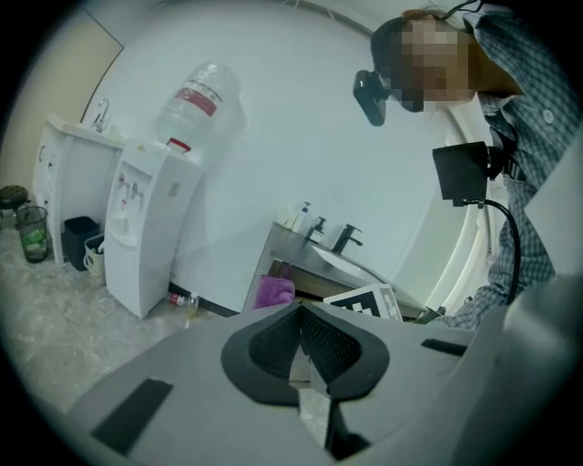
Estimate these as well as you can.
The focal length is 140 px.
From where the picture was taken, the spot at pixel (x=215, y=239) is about 714 millimetres away.
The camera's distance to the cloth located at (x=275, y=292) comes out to 235 millimetres.
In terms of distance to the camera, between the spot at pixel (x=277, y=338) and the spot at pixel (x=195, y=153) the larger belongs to the spot at pixel (x=195, y=153).
